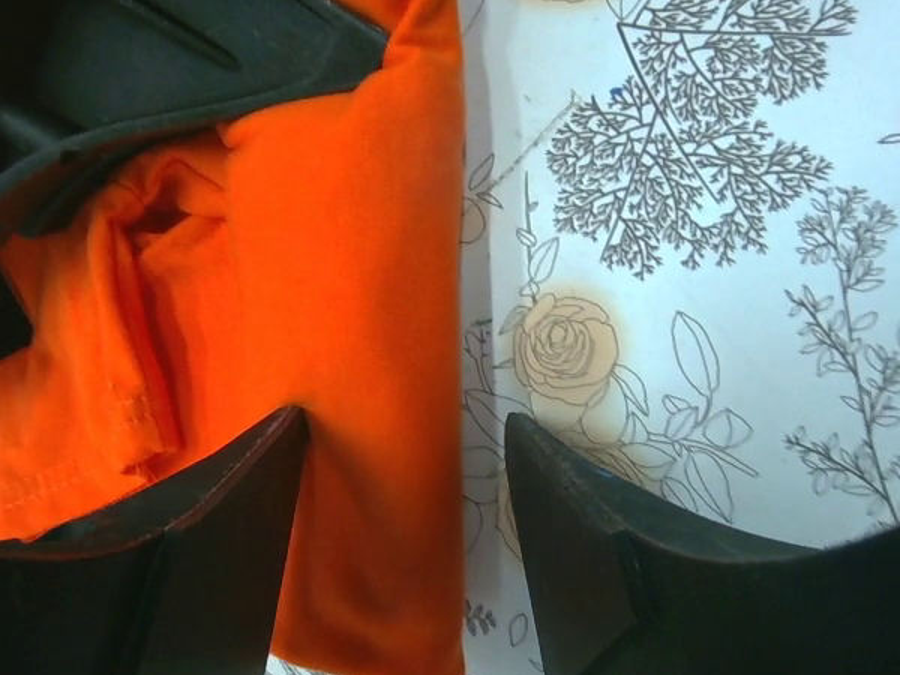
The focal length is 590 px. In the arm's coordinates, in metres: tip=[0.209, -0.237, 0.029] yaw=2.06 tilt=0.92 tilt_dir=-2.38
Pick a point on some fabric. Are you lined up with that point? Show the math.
Fabric: at (264, 264)
Spot straight below the gripper: (402, 424)
Error right in the image ≈ -0.033 m
Error up in the image ≈ 0.040 m
Image right, in the arm's axes = (cos(yaw), sin(yaw)) = (cos(2.06), sin(2.06)) = (-0.470, 0.883)
Image up, in the arm's axes = (-sin(yaw), cos(yaw)) = (-0.883, -0.470)
Move = error right * image right + error up * image up = -0.033 * (-0.470, 0.883) + 0.040 * (-0.883, -0.470) = (-0.020, -0.048) m
Goal = tip + move = (0.209, -0.237) + (-0.020, -0.048) = (0.189, -0.285) m
Distance to move = sqrt((-0.020)^2 + (-0.048)^2) = 0.052 m
Lined up (within 0.02 m)? 0.052 >= 0.02, so no
